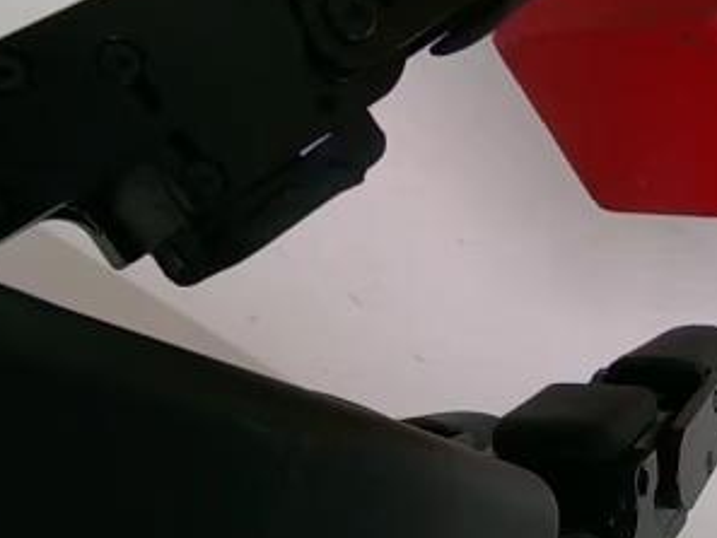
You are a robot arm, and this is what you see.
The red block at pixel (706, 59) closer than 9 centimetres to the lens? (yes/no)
no
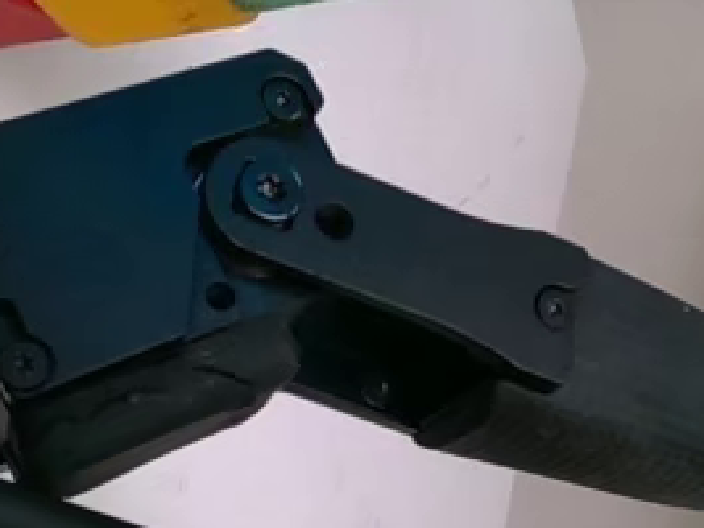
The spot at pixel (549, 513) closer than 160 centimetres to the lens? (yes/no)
yes
